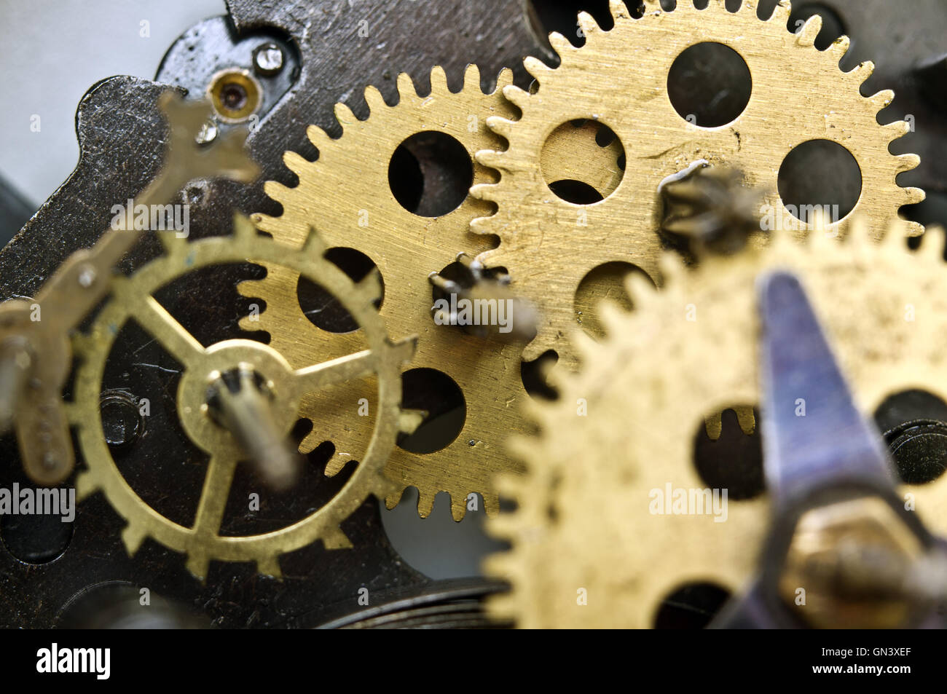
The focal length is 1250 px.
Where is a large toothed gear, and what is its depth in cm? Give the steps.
Position in the image: (403, 270)
Edge pixels: (368, 88), (429, 513)
Span in the image = √((429 − 368)² + (513 − 88)²) = 429 px
Actual span ≈ 1.6 cm
Distance from the camera = focal length × actual span / span in the image = 1250 × 1.6 / 429 = 4.7 cm
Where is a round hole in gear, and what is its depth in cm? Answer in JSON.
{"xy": [731, 453], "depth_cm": 5.0}
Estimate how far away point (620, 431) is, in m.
0.038
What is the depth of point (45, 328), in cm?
4.0
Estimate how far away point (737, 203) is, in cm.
4.0
